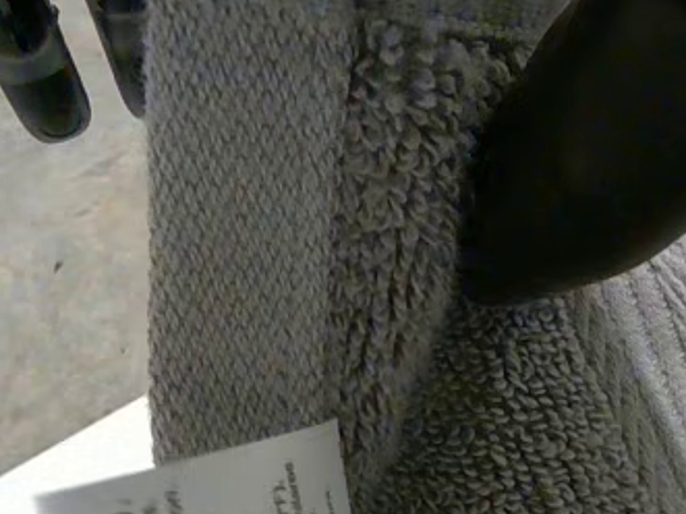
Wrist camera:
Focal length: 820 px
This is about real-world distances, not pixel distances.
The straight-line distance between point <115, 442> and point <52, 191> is 16 centimeters.
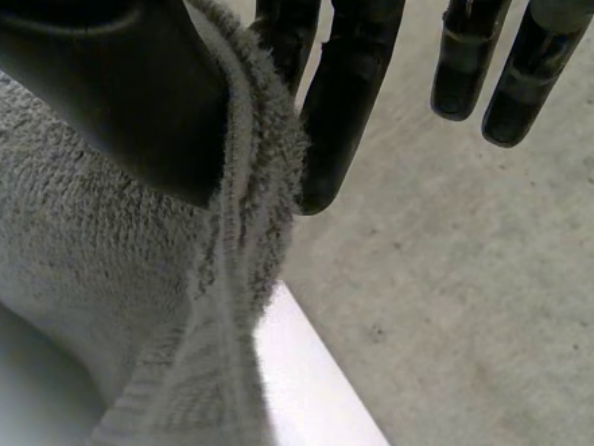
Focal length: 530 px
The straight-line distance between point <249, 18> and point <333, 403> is 59 centimeters.
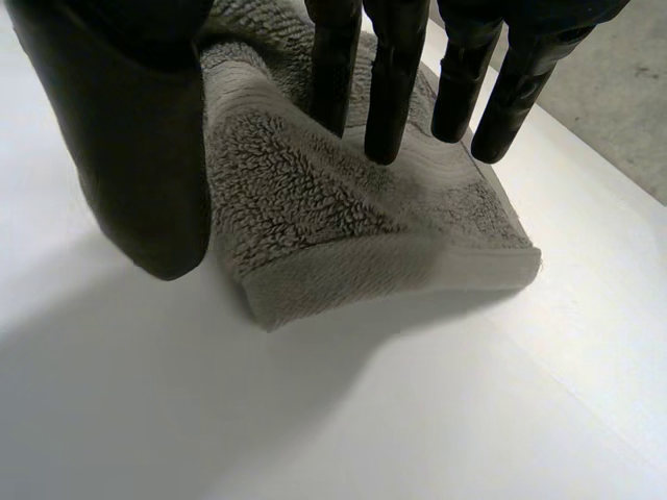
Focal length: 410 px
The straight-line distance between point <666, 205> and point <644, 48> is 22 centimeters.
